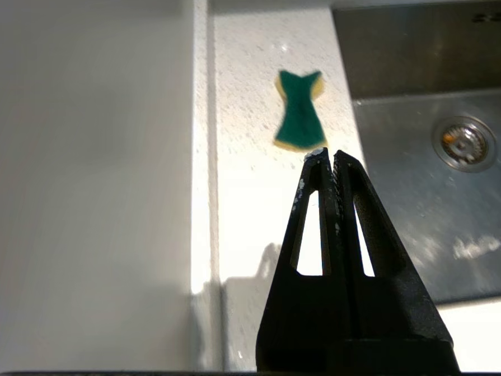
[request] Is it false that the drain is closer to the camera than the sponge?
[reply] Yes
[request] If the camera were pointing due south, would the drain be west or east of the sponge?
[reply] West
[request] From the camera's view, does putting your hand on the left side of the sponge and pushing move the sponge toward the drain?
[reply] Yes
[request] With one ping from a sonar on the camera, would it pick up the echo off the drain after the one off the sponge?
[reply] Yes
